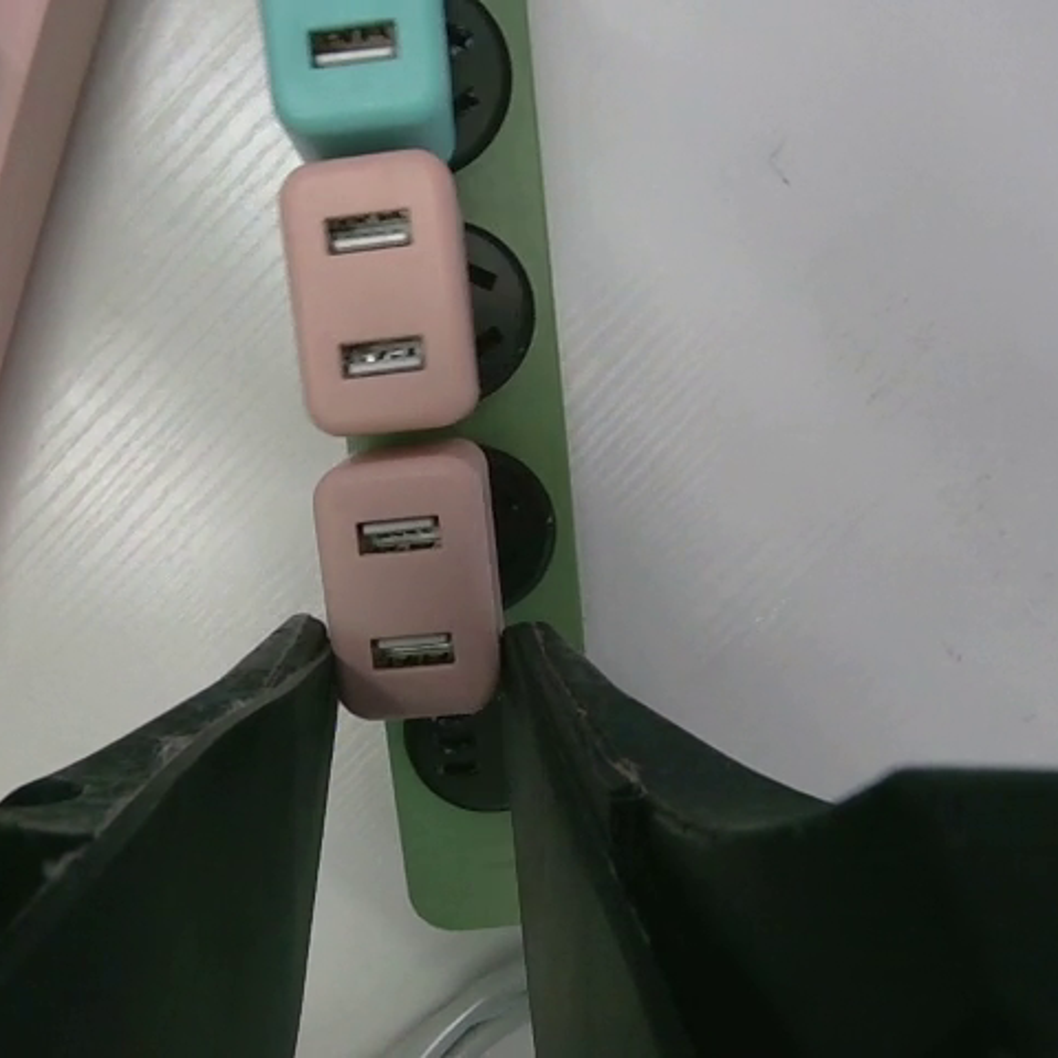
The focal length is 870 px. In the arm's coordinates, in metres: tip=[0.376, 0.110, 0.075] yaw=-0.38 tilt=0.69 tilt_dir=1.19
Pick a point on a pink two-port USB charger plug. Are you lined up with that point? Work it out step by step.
Pink two-port USB charger plug: pixel (408, 585)
Spot straight below the gripper: (418, 630)
Gap right in the image ~ -0.001 m
Gap up in the image ~ 0.011 m
Image right, in the arm's axes = (cos(yaw), sin(yaw)) = (cos(-0.38), sin(-0.38)) = (0.929, -0.371)
Image up, in the arm's axes = (-sin(yaw), cos(yaw)) = (0.371, 0.929)
Move = gap right * image right + gap up * image up = -0.001 * (0.929, -0.371) + 0.011 * (0.371, 0.929) = (0.003, 0.011) m
Goal = tip + move = (0.376, 0.110) + (0.003, 0.011) = (0.379, 0.121) m
Distance to move = sqrt(0.003**2 + 0.011**2) = 0.011 m
Lined up (within 0.02 m)? 0.011 < 0.02, so yes
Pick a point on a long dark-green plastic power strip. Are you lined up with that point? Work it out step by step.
Long dark-green plastic power strip: pixel (468, 862)
Spot straight below the gripper: (418, 630)
Gap right in the image ~ 0.011 m
Gap up in the image ~ -0.065 m
Image right, in the arm's axes = (cos(yaw), sin(yaw)) = (cos(-0.38), sin(-0.38)) = (0.929, -0.371)
Image up, in the arm's axes = (-sin(yaw), cos(yaw)) = (0.371, 0.929)
Move = gap right * image right + gap up * image up = 0.011 * (0.929, -0.371) + (-0.065) * (0.371, 0.929) = (-0.014, -0.064) m
Goal = tip + move = (0.376, 0.110) + (-0.014, -0.064) = (0.362, 0.046) m
Distance to move = sqrt((-0.014)**2 + (-0.064)**2) = 0.066 m
Lined up (within 0.02 m)? 0.066 >= 0.02, so no
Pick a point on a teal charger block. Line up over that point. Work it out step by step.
Teal charger block: pixel (355, 67)
Spot straight below the gripper: (418, 630)
Gap right in the image ~ -0.009 m
Gap up in the image ~ 0.086 m
Image right, in the arm's axes = (cos(yaw), sin(yaw)) = (cos(-0.38), sin(-0.38)) = (0.929, -0.371)
Image up, in the arm's axes = (-sin(yaw), cos(yaw)) = (0.371, 0.929)
Move = gap right * image right + gap up * image up = -0.009 * (0.929, -0.371) + 0.086 * (0.371, 0.929) = (0.024, 0.083) m
Goal = tip + move = (0.376, 0.110) + (0.024, 0.083) = (0.400, 0.193) m
Distance to move = sqrt(0.024**2 + 0.083**2) = 0.086 m
Lined up before the move (within 0.02 m)? 0.086 >= 0.02, so no
